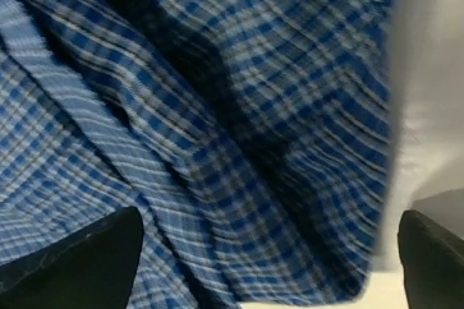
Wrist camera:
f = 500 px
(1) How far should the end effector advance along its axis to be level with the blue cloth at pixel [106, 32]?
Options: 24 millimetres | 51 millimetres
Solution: 24 millimetres
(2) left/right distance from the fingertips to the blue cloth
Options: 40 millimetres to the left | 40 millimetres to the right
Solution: 40 millimetres to the left
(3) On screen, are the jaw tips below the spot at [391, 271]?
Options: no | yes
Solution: no
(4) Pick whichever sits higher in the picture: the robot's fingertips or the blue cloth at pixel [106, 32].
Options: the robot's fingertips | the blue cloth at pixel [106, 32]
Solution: the blue cloth at pixel [106, 32]
